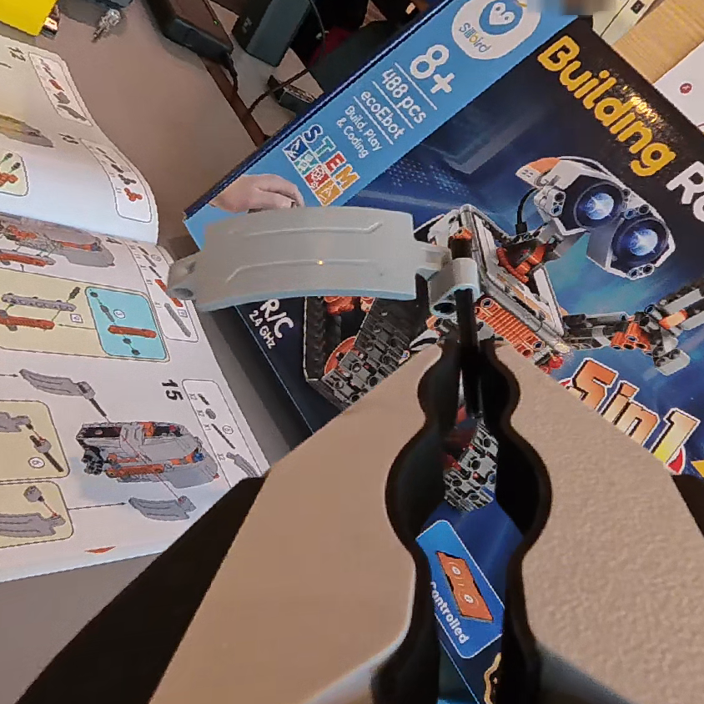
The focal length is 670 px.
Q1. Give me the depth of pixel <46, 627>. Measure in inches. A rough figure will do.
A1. 9

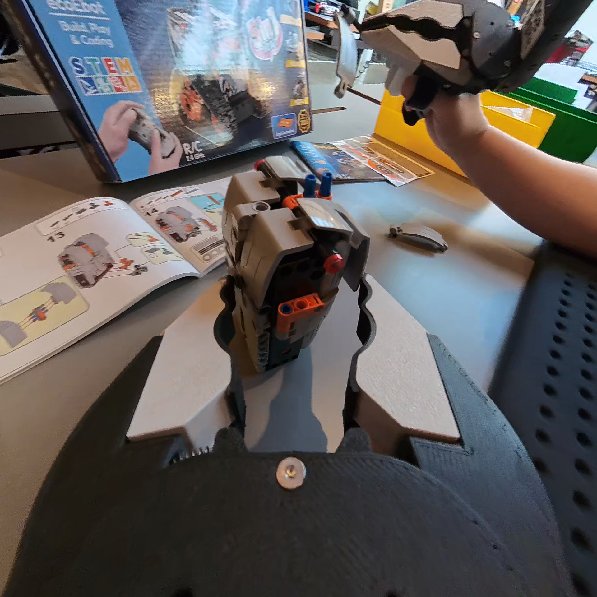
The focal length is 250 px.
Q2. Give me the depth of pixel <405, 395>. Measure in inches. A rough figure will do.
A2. 3

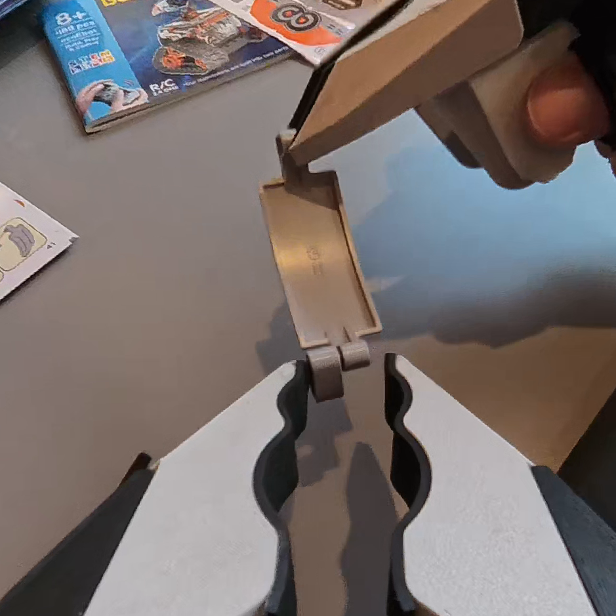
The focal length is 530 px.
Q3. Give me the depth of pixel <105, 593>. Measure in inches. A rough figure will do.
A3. 3

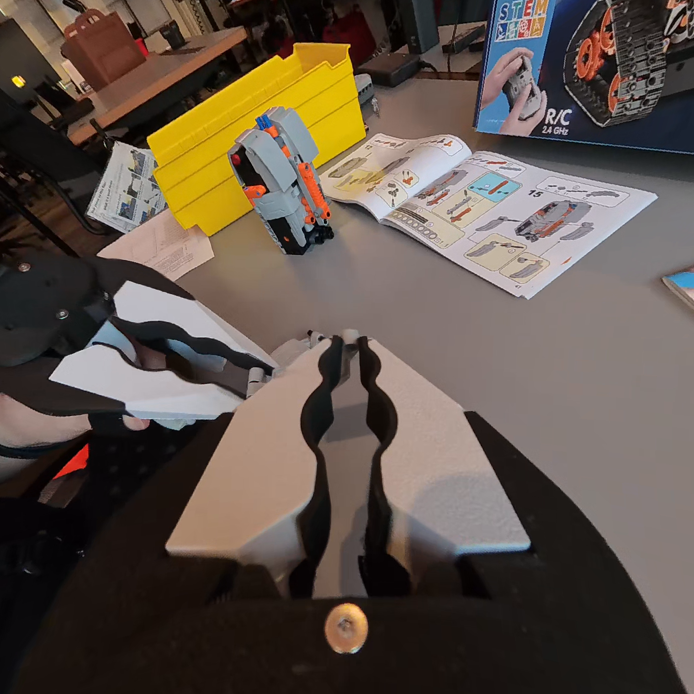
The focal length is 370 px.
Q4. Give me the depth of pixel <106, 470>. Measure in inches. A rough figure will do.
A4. 11

